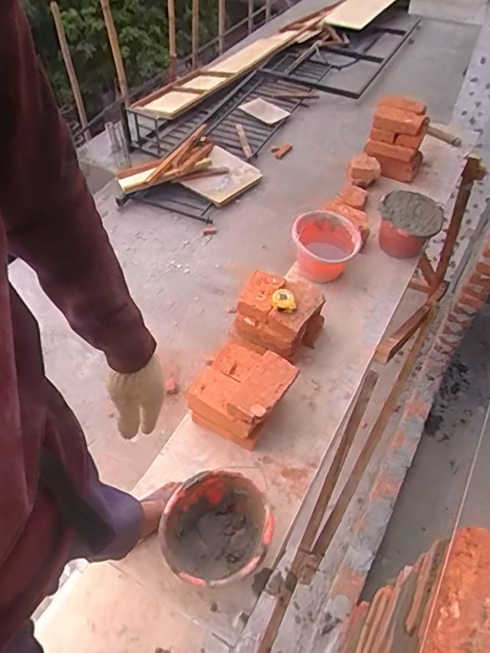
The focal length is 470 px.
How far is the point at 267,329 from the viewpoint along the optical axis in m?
1.355

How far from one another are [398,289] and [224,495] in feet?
3.225

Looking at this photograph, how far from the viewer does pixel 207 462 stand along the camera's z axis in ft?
4.183

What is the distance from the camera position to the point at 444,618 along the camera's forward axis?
1.365 ft

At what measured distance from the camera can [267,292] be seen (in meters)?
1.365

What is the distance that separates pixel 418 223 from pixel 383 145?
20.07 inches

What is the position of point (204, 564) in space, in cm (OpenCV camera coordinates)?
(-9.4, 55.5, 108.9)

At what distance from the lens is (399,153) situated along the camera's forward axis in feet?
6.573

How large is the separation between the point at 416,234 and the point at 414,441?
1.029m

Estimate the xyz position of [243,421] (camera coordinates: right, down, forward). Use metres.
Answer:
(-0.003, 0.238, 1.180)

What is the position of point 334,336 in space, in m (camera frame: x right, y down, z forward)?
(0.289, 0.033, 1.521)

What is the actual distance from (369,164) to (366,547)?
163.1cm

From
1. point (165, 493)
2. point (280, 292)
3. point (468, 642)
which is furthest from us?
point (280, 292)

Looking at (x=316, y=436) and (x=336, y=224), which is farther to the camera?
(x=336, y=224)

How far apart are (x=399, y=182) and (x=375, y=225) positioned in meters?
0.362

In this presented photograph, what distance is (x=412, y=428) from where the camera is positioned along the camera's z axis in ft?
7.599

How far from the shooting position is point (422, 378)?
8.624 feet

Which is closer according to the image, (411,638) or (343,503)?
(411,638)

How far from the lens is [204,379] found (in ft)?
4.061

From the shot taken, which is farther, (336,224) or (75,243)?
(336,224)

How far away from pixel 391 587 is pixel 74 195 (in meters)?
0.672

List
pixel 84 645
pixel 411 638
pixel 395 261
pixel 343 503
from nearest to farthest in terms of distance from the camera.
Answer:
pixel 411 638 < pixel 84 645 < pixel 343 503 < pixel 395 261

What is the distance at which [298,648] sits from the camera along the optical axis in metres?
1.922
